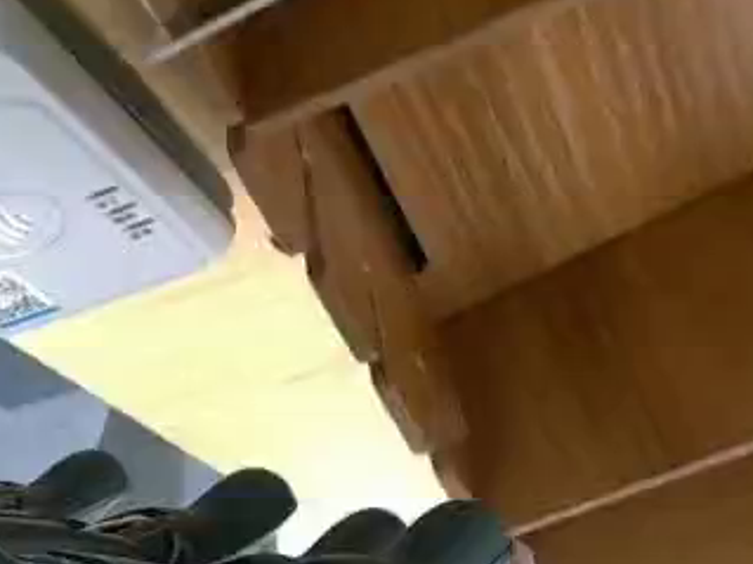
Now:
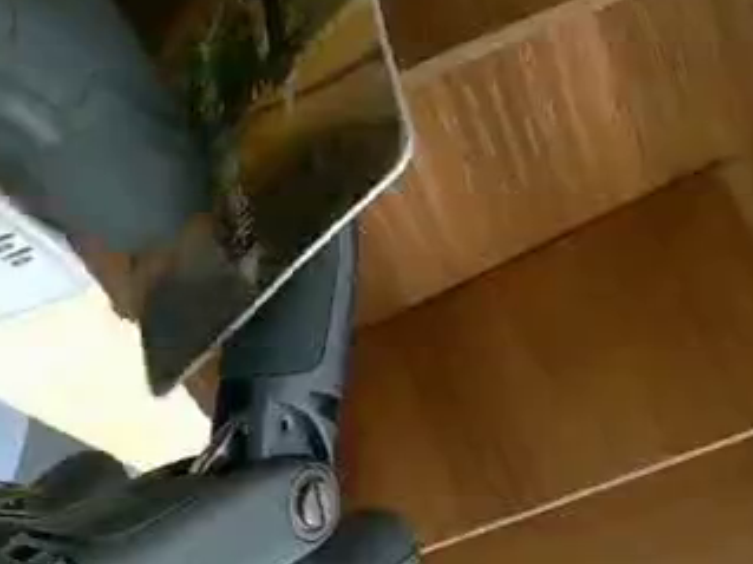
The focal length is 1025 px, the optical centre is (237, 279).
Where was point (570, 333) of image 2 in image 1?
[720, 291]
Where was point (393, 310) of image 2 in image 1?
[527, 274]
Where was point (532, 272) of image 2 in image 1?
[676, 232]
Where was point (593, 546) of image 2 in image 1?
[739, 518]
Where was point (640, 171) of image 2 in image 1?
out of view
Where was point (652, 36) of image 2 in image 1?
out of view
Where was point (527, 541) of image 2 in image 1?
[667, 514]
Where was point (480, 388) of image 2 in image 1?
[623, 349]
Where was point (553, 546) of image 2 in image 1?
[695, 519]
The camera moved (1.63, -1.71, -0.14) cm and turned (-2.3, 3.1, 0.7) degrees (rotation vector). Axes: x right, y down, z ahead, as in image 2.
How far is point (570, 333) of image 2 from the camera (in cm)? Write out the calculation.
In image 1: (720, 291)
Lens distortion: small
Without the rotation = (720, 291) rotated by (2.3, -3.1, -0.7) degrees = (654, 245)
Shift in y = 245 − 333 = -88 px
Pixels from centre = 245 − 279 = -34 px
Depth = (focal length × move down − pixels from centre × move ahead) ÷ shift = (1025 × (-1.71) − (-34) × (-0.14)) ÷ (-88) = (-1752.75 − 4.76) ÷ (-88) = -1757.51 ÷ (-88) = 20.0 cm
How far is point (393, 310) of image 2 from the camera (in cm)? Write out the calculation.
In image 1: (527, 274)
Lens distortion: small
Without the rotation = (527, 274) rotated by (2.3, -3.1, -0.7) degrees = (468, 230)
Shift in y = 230 − 310 = -80 px
Pixels from centre = 230 − 279 = -49 px
Depth = (focal length × move down − pixels from centre × move ahead) ÷ shift = (1025 × (-1.71) − (-49) × (-0.14)) ÷ (-80) = (-1752.75 − 6.86) ÷ (-80) = -1759.61 ÷ (-80) = 22.0 cm
